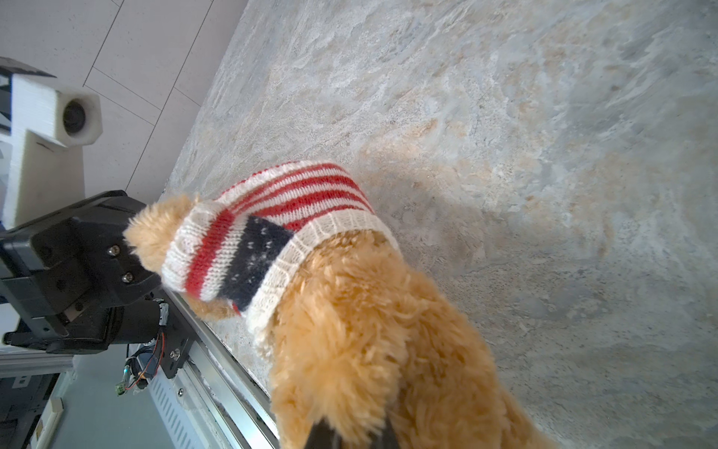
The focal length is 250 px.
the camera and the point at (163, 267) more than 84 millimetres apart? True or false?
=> True
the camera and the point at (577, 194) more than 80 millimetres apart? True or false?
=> True
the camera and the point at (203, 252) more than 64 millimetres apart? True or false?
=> True
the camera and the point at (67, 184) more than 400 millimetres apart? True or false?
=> False
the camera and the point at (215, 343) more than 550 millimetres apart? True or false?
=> False
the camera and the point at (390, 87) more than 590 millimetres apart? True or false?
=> False
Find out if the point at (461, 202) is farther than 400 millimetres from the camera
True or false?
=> False
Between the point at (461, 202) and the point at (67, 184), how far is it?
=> Approx. 295 millimetres
